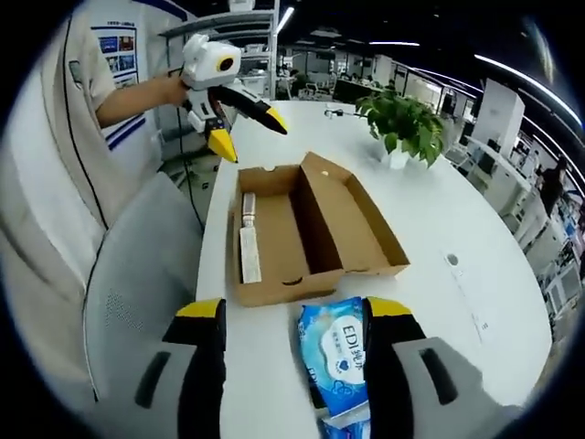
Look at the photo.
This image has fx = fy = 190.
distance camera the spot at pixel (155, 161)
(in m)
It's 1.888 meters away.
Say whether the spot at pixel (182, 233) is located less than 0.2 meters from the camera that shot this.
no
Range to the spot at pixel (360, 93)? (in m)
Around 2.357 meters.
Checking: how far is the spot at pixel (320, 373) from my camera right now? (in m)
Estimated at 0.190 meters.
